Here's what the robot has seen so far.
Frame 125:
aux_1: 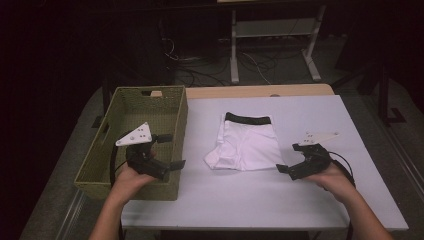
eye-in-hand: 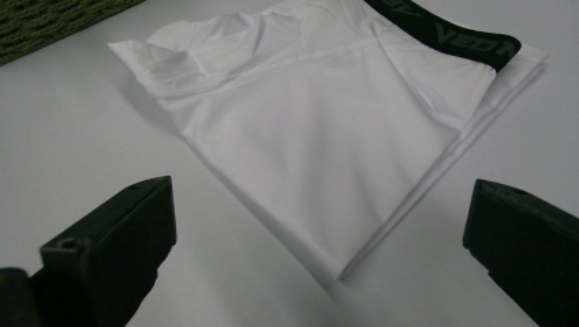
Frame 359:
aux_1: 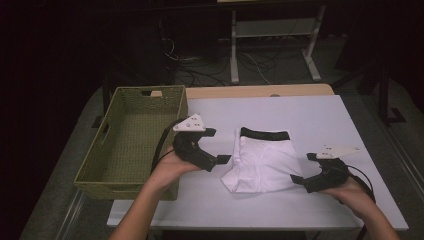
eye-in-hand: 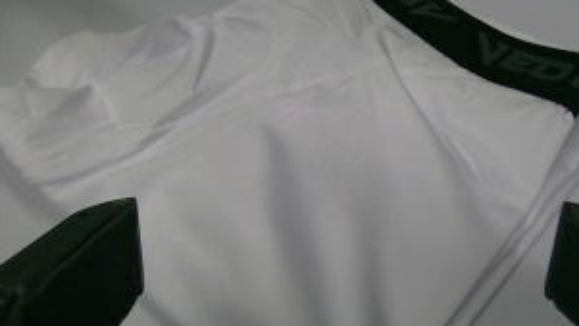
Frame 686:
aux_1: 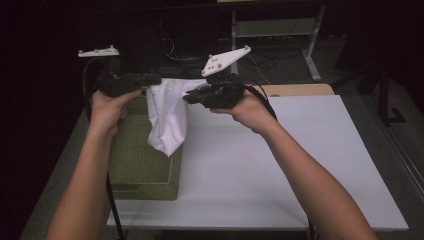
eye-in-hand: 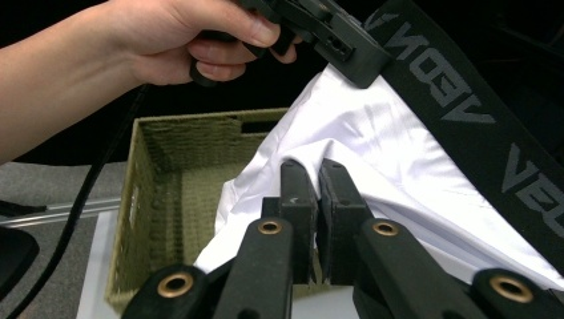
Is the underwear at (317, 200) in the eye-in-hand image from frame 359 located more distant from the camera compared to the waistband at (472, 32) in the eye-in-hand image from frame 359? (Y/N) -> N
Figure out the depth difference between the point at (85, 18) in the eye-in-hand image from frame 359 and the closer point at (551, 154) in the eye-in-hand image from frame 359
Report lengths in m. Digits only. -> 0.113
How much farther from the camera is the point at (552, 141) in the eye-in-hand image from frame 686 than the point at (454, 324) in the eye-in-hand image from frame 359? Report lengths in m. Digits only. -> 0.951
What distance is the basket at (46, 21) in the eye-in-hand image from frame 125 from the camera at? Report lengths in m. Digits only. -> 0.268
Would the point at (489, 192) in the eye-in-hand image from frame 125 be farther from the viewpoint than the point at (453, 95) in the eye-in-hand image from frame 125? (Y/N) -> N
